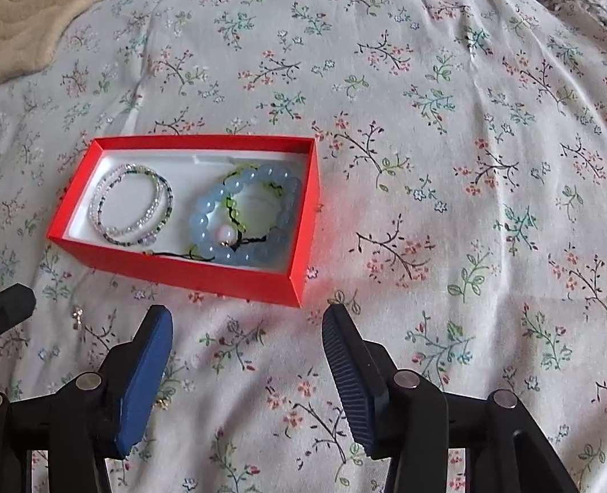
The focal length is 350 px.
Along the optical axis, the spot at (385, 120) is offset behind the spot at (393, 321) by 63 mm.
By my estimate, the spot at (243, 432) is 192 mm from the camera.
The distance from the spot at (385, 120) to the spot at (417, 168) is 50 mm.
